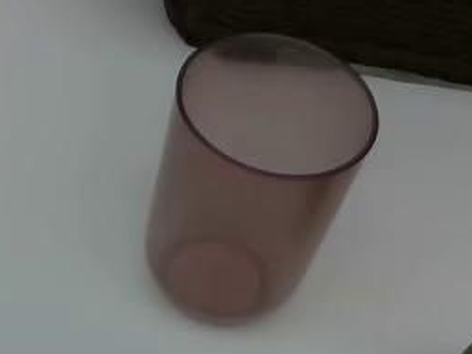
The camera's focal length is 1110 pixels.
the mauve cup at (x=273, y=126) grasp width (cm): 6.3
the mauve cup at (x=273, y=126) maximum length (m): 0.106
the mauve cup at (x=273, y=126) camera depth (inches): 15.9
